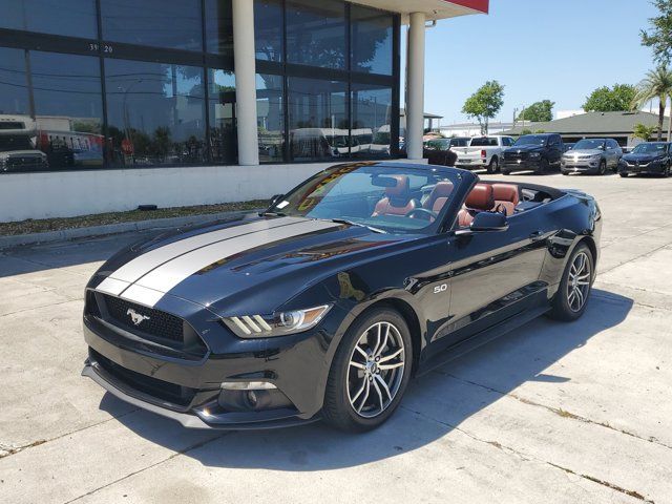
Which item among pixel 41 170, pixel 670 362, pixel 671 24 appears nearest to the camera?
pixel 670 362

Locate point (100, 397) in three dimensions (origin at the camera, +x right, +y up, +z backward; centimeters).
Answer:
(-150, -93, -366)

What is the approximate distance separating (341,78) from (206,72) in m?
4.12

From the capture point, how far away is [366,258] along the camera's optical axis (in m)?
3.31

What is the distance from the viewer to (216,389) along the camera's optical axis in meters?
2.78

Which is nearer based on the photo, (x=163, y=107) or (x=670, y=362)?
(x=670, y=362)

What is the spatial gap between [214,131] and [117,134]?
94.5 inches

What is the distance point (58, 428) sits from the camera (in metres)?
3.28

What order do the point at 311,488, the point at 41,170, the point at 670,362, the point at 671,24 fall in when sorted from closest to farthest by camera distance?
the point at 311,488
the point at 670,362
the point at 41,170
the point at 671,24

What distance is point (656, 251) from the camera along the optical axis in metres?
8.60

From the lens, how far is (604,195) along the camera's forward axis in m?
17.0

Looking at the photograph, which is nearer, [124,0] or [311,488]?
[311,488]

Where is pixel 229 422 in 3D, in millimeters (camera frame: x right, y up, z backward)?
(-513, -822, -2768)

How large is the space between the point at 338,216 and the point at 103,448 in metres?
2.19

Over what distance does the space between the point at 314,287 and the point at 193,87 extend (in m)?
11.0

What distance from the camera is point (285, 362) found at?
2803 millimetres

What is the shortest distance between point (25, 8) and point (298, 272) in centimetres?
994

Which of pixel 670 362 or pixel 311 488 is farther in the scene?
pixel 670 362

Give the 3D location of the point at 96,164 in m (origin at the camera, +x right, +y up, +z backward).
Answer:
(-4.71, 1.72, -11.27)

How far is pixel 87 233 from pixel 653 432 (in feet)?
28.5

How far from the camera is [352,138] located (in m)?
16.2

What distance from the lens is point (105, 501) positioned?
2631mm

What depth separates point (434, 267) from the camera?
3.61 m
